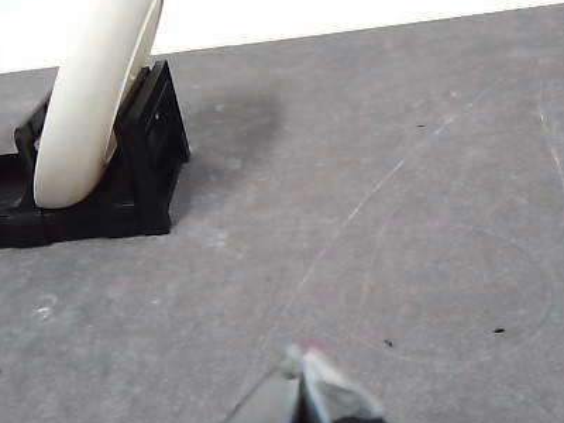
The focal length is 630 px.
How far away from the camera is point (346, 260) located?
0.36 m

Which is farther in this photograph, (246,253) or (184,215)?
(184,215)

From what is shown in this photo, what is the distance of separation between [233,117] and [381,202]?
20.5 cm

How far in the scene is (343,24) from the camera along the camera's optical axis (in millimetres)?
743

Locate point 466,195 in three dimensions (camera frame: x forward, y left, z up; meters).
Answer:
(0.405, -0.118, 0.010)

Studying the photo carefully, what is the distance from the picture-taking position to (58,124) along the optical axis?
33.9 centimetres

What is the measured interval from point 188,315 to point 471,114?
0.29m

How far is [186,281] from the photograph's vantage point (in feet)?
1.20

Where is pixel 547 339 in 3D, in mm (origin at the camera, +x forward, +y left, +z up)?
(288, -123, -59)

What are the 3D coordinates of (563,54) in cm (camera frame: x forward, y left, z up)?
(58.9, -25.9, 14.5)

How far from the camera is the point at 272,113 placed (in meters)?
0.56

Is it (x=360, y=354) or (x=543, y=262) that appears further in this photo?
(x=543, y=262)

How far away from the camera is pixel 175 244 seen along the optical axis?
400 mm

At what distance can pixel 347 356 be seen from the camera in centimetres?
29.6

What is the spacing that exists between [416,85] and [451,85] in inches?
1.22

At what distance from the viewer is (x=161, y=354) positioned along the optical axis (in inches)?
12.41

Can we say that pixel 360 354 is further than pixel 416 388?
Yes

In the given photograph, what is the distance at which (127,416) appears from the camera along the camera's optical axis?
0.28 metres

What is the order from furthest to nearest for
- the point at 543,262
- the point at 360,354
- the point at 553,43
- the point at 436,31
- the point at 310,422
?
the point at 436,31 > the point at 553,43 > the point at 543,262 > the point at 360,354 > the point at 310,422

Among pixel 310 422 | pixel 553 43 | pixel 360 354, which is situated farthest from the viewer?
pixel 553 43

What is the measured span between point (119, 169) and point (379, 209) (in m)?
0.17

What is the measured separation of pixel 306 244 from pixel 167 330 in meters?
0.10

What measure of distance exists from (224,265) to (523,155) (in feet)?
0.73
